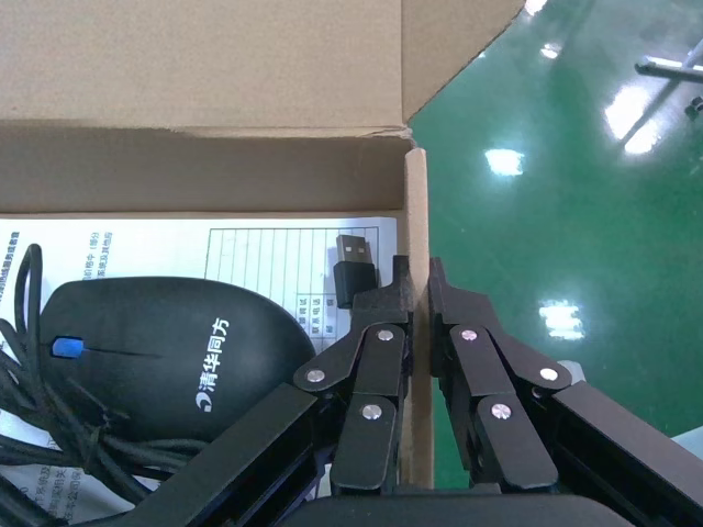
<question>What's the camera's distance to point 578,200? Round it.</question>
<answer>Around 130 cm.</answer>
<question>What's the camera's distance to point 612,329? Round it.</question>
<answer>Around 109 cm.</answer>
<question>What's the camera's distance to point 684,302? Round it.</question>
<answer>Around 117 cm.</answer>
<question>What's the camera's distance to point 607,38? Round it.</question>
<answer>Around 179 cm.</answer>
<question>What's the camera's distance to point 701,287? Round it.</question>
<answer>Around 121 cm.</answer>
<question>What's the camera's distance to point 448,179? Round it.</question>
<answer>Around 125 cm.</answer>
